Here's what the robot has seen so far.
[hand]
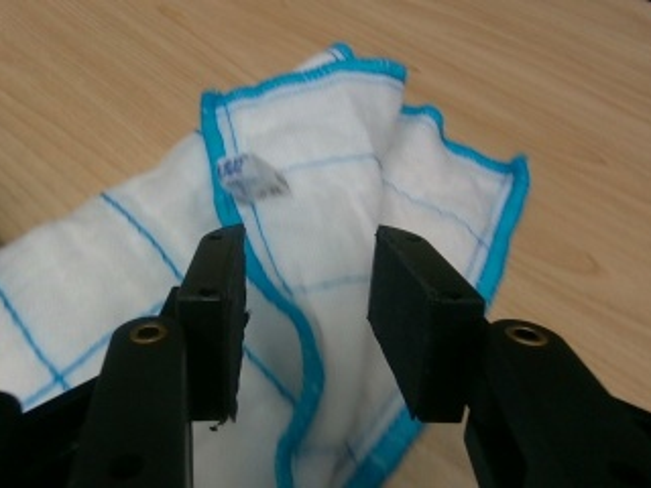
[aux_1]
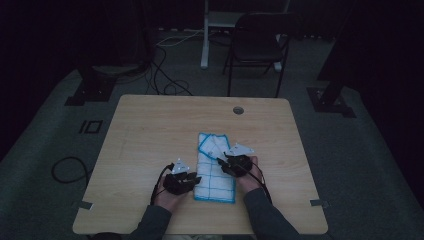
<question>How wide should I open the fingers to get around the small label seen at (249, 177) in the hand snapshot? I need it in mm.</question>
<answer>19 mm</answer>
